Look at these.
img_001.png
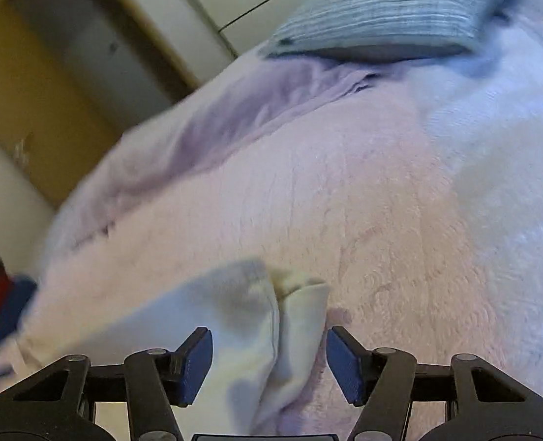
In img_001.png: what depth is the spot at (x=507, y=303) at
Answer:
0.165 m
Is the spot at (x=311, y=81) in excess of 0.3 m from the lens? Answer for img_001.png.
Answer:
Yes
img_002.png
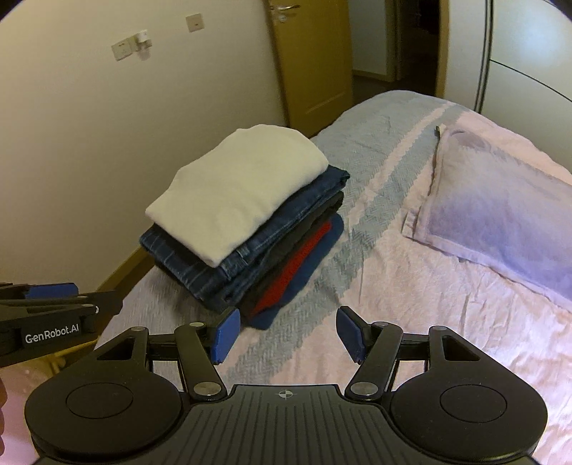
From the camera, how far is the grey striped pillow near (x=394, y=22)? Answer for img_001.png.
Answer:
0.411 m
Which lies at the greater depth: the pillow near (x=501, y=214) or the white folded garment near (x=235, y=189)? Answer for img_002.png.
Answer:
The pillow
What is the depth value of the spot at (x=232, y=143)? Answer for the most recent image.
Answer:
0.411 m
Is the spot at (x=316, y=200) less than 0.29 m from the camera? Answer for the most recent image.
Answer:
No
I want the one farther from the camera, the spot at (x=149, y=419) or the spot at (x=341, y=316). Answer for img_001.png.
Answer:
The spot at (x=341, y=316)
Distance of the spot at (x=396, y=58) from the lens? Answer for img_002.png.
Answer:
2.379 m
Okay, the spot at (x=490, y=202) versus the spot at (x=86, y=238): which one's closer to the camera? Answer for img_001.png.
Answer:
The spot at (x=490, y=202)
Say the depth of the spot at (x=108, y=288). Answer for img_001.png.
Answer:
0.505 m
